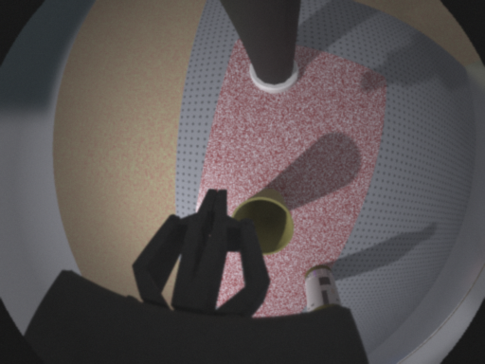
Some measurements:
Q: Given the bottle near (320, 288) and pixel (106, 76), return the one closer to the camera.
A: bottle near (320, 288)
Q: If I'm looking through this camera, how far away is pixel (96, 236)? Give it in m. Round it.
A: 1.62
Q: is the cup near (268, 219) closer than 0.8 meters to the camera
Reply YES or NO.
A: YES
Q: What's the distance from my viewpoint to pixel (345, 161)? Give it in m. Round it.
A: 0.27
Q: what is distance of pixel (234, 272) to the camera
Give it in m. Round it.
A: 0.36
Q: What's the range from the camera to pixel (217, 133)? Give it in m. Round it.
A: 0.31
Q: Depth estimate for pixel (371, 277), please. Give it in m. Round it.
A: 0.29
